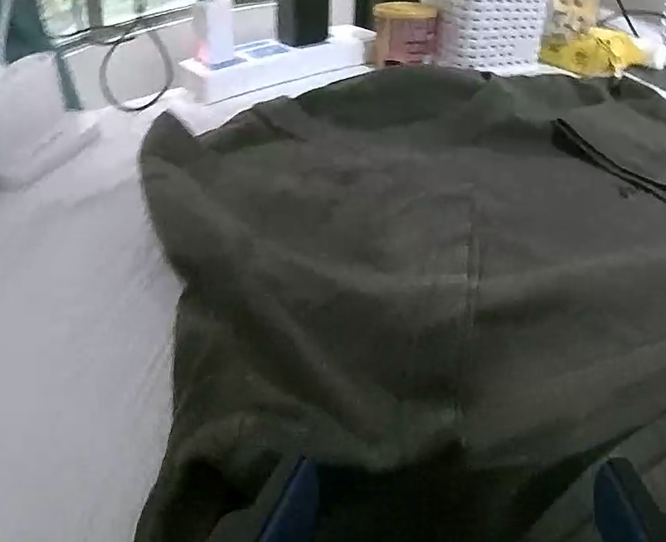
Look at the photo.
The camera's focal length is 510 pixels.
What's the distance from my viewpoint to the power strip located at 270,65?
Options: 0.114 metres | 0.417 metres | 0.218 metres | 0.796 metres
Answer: 0.417 metres
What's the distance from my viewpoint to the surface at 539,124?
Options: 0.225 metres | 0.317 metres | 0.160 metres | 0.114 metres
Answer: 0.317 metres
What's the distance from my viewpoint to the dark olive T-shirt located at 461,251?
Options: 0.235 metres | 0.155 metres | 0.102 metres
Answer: 0.235 metres
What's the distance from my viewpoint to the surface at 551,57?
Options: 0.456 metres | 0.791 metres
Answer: 0.456 metres
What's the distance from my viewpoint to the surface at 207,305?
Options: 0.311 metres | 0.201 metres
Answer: 0.201 metres
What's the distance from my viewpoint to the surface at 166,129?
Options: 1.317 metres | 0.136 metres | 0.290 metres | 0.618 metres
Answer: 0.290 metres
